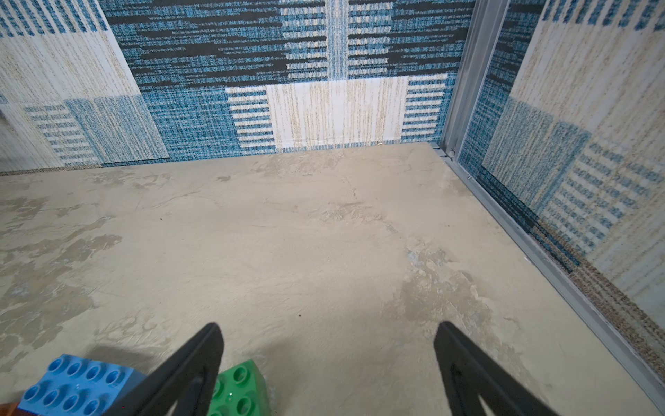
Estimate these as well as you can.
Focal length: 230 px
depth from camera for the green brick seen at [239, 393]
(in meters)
0.140 meters
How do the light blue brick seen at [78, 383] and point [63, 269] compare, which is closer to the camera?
the light blue brick seen at [78, 383]
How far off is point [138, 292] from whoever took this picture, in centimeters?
23.9 centimeters
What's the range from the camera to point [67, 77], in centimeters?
37.6 centimeters
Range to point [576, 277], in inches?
10.7 inches
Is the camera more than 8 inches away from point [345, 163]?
yes
